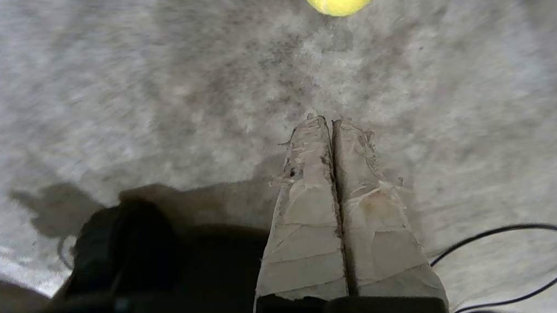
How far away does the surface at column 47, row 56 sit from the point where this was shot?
It's 15.0in away.
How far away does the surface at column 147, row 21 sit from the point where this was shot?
It's 13.7in away.
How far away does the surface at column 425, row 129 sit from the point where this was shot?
It's 16.1in away.
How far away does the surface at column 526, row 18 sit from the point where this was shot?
It's 12.5in away.
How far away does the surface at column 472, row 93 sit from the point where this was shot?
It's 14.7in away.
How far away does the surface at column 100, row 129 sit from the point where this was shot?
It's 17.3in away.
